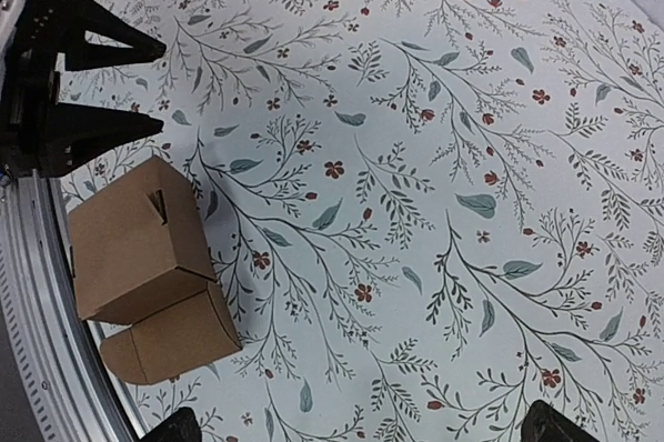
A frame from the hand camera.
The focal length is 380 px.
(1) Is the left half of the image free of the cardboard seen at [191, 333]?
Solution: no
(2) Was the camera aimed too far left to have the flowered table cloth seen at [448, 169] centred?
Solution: yes
